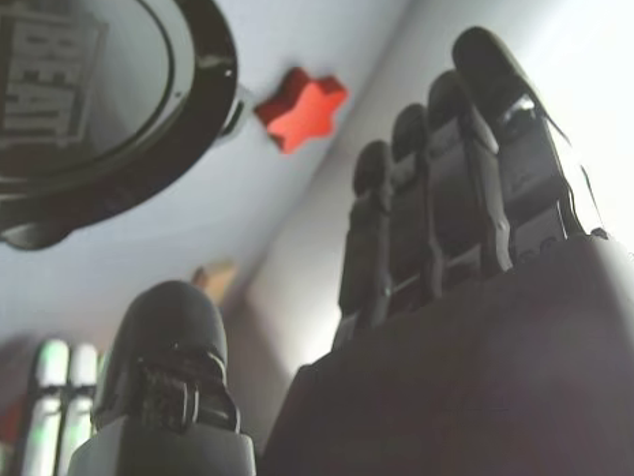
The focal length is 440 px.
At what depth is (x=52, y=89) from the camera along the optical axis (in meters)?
0.188

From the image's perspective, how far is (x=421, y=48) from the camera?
0.277 meters

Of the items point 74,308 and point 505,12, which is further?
point 74,308

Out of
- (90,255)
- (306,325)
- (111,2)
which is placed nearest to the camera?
(111,2)

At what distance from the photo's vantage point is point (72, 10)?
0.167 m

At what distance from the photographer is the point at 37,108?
19.2cm

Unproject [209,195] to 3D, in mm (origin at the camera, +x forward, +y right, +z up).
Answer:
(305, -70, 28)

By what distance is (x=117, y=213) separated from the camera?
0.800 feet

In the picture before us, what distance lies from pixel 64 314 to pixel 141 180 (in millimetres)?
146

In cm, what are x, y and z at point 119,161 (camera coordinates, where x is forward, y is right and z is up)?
(23.7, -9.8, 3.8)

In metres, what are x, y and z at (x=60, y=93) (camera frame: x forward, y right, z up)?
(0.192, -0.102, 0.058)

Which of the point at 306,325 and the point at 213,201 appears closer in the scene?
the point at 213,201

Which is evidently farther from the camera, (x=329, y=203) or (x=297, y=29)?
(x=329, y=203)

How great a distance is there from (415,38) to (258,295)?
291 millimetres

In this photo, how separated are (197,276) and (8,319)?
12.9cm

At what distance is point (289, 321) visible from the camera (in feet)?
1.483

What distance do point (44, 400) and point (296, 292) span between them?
0.664 ft

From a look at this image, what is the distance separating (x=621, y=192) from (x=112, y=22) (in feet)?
0.912

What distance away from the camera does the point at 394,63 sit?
0.290m

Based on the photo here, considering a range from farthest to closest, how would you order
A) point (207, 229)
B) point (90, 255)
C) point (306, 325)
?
point (306, 325), point (207, 229), point (90, 255)

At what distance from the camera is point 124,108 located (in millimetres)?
214

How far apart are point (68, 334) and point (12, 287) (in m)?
0.091

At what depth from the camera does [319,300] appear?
1.365 feet
